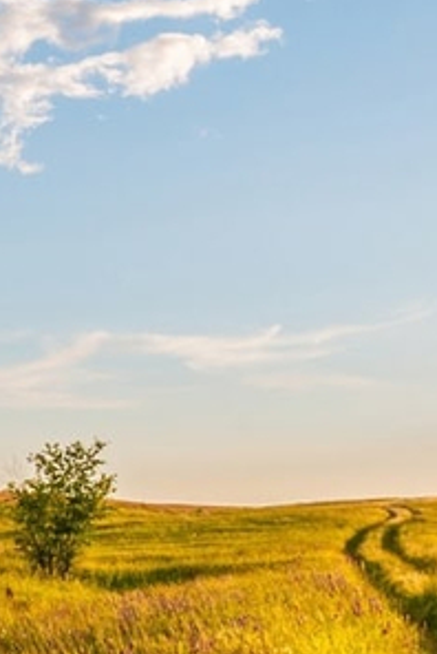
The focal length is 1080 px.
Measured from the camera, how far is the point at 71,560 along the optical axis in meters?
35.5

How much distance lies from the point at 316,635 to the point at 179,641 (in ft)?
7.03

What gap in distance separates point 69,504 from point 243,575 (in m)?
8.65

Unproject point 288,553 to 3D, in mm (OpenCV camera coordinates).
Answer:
(2519, 8007, 38740)

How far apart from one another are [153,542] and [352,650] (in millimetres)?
42187

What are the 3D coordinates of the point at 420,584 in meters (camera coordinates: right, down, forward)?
(4.72, 6.00, 25.24)

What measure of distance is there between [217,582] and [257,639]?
11.7 m

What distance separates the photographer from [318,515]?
2877 inches

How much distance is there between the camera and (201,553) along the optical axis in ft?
137

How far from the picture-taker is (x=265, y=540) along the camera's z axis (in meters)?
49.3

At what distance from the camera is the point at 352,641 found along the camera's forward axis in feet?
47.0

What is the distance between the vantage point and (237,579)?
1008 inches

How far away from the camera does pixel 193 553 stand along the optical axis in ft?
140

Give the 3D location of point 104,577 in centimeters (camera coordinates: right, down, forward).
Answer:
(-342, 772, 3447)

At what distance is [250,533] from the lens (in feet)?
188

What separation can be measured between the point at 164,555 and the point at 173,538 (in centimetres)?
1588

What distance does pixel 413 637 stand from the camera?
17.0 meters

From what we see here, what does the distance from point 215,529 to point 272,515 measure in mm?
14443
